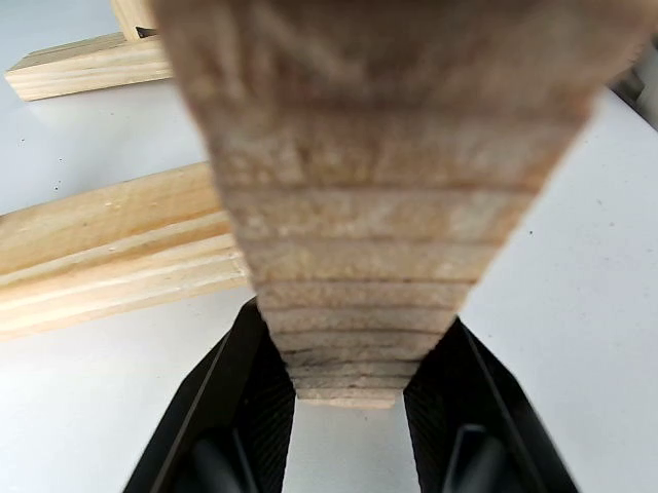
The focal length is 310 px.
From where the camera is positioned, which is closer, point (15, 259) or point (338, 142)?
point (338, 142)

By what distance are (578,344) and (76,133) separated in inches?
10.21

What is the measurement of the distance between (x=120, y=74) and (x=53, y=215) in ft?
0.411

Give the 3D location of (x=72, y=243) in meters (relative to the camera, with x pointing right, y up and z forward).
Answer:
(-0.094, 0.008, 0.110)

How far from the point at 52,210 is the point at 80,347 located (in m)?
0.060

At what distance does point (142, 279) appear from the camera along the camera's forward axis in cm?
10.4

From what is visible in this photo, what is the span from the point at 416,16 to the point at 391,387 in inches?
2.80

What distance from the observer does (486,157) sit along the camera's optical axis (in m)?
0.036

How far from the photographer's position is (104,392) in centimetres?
9.4

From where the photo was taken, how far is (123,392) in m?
0.093

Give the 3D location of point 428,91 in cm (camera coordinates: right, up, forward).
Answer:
(0.9, 1.8, 3.2)

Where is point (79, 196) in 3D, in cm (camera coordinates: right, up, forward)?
(-10.4, 2.8, 12.6)

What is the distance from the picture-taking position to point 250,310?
0.072 meters

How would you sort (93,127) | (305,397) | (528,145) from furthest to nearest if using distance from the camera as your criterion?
1. (93,127)
2. (305,397)
3. (528,145)

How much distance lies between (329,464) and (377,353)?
3.3cm

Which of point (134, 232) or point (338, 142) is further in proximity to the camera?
point (134, 232)

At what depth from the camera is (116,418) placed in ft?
0.294

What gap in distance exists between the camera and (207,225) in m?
0.106

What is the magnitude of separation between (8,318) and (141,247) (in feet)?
0.168

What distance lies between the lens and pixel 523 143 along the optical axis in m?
0.035

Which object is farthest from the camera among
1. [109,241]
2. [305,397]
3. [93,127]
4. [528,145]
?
[93,127]

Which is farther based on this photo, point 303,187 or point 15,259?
point 15,259

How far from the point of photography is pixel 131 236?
10.8 centimetres
